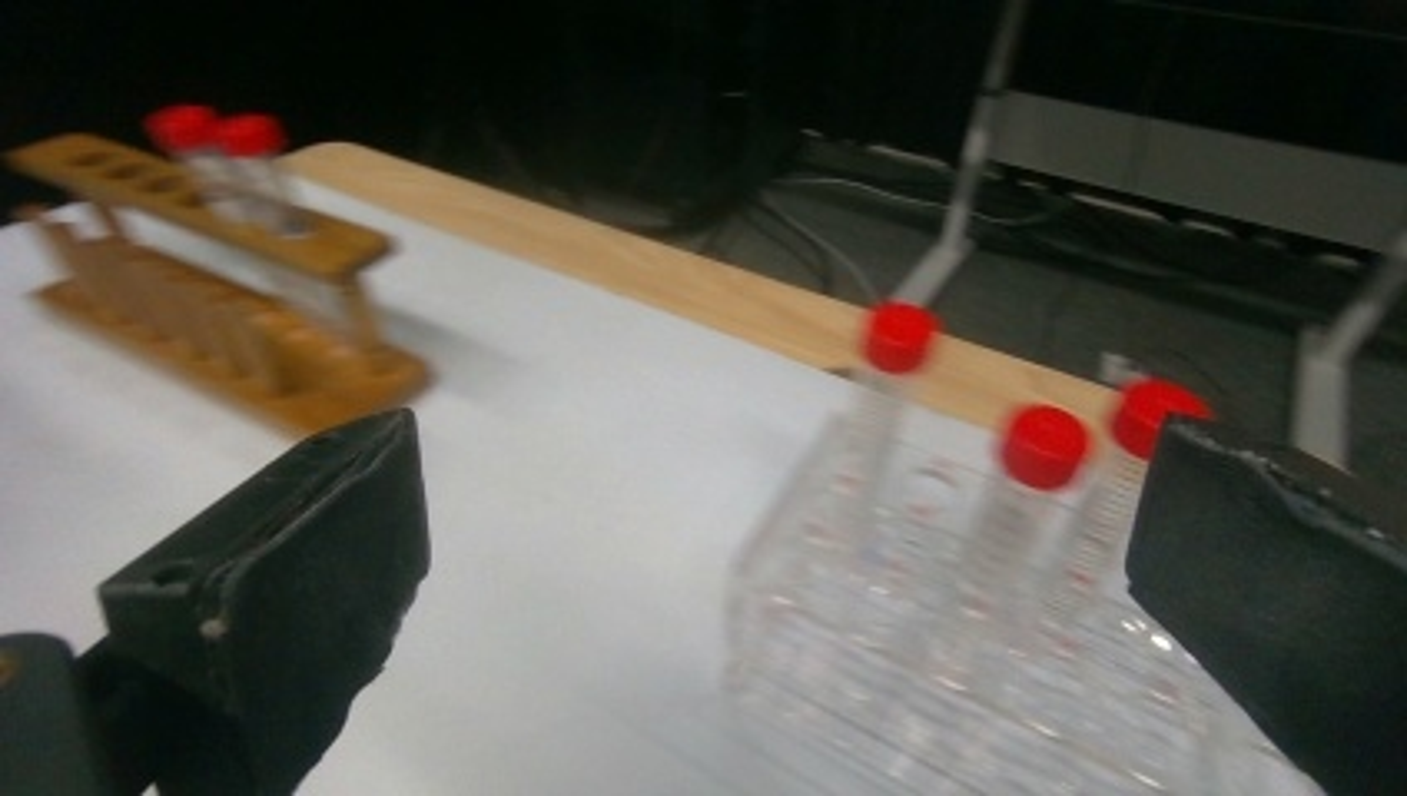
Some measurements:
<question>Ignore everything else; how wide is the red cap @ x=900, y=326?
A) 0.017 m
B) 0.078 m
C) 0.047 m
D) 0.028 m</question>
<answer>A</answer>
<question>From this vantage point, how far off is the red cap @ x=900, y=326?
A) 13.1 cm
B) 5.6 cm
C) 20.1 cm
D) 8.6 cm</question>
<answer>C</answer>
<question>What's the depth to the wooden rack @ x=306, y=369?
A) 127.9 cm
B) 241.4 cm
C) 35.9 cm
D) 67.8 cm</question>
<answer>C</answer>
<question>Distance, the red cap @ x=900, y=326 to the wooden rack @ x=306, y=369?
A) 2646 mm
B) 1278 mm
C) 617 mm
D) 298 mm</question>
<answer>D</answer>
